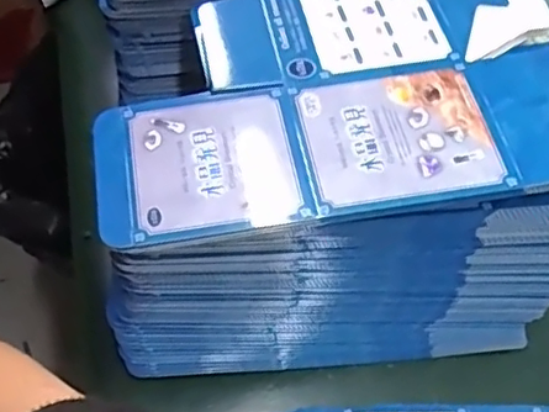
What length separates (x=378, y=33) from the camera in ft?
1.239

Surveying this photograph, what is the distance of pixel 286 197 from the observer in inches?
12.33

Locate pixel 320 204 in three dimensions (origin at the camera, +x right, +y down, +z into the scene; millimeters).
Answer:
(20, 0, 312)

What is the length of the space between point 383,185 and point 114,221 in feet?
0.392

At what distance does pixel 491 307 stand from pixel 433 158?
123 mm

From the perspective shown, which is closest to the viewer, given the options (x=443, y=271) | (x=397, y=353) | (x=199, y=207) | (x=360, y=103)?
(x=199, y=207)

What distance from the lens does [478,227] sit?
353 millimetres

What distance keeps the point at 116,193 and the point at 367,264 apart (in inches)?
5.38

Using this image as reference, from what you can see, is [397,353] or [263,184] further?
[397,353]

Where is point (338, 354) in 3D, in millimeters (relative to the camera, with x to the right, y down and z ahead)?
(38, 90, 421)

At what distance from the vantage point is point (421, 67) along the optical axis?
0.361 meters

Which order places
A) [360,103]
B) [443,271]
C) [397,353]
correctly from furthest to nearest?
1. [397,353]
2. [443,271]
3. [360,103]

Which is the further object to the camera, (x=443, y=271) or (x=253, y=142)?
(x=443, y=271)

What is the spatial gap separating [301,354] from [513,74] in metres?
0.192

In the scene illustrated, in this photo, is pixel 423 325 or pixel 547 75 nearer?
pixel 547 75

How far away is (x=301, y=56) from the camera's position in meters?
0.368

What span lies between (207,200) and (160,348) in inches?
5.04

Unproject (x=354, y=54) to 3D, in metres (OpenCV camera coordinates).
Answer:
(0.040, -0.075, 0.368)

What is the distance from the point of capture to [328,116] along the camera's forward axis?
342 mm

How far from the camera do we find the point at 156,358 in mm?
404

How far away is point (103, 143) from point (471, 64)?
18.5 cm

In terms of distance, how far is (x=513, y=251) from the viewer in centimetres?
37.2

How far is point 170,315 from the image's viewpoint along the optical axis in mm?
397
